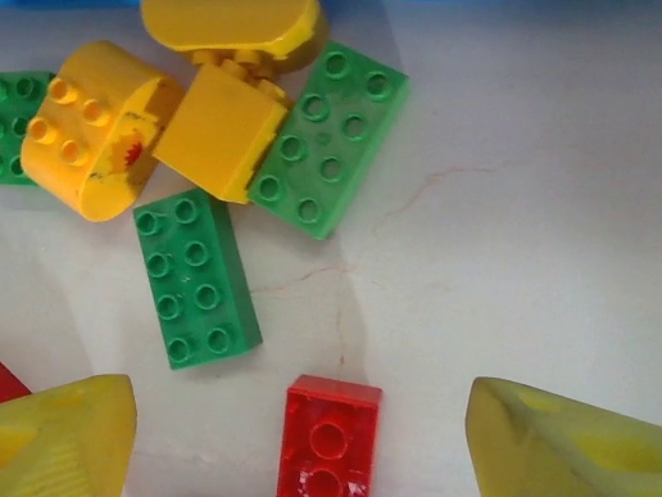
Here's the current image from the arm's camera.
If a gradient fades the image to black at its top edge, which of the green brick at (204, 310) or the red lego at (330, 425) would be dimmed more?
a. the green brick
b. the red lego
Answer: a.
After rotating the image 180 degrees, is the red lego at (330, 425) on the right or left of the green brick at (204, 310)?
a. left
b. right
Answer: a.
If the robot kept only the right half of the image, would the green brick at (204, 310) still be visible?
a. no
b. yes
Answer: a.
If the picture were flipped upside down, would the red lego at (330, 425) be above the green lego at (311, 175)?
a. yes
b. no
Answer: a.
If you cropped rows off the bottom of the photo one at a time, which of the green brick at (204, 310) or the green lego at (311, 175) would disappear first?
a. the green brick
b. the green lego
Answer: a.
